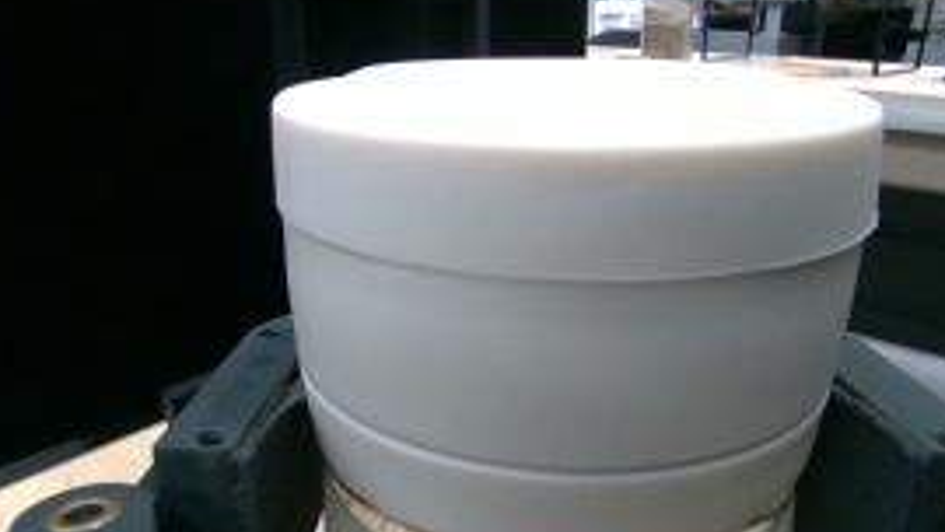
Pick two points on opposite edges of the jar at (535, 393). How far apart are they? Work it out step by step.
Real size ≈ 5.0 cm
Opposite edges: (308, 396), (826, 391)
Apparent size = √((826 - 308)² + (396 - 391)²) = 518 px
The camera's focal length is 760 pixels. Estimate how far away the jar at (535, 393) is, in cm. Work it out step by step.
Depth = focal length × real size / apparent size = 760 × 5.0 / 518 = 7.3 cm
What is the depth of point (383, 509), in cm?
7.1
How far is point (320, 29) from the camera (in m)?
1.479
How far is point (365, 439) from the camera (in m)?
0.069
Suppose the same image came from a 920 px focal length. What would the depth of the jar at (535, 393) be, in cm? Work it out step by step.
Depth = focal length × real size / apparent size = 920 × 5.0 / 518 = 8.9 cm
